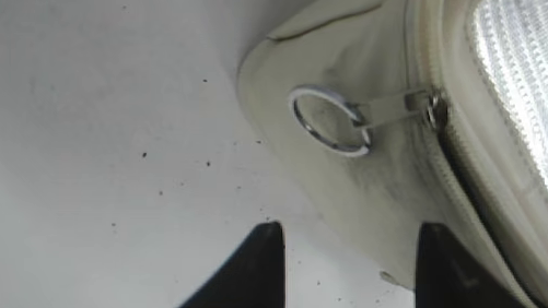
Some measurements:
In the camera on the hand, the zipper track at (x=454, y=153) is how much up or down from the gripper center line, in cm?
1.5 cm up relative to the gripper axis.
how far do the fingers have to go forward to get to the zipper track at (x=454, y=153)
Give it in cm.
Something like 3.2 cm.
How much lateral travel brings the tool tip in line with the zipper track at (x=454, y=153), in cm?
My estimate is 2.8 cm right.
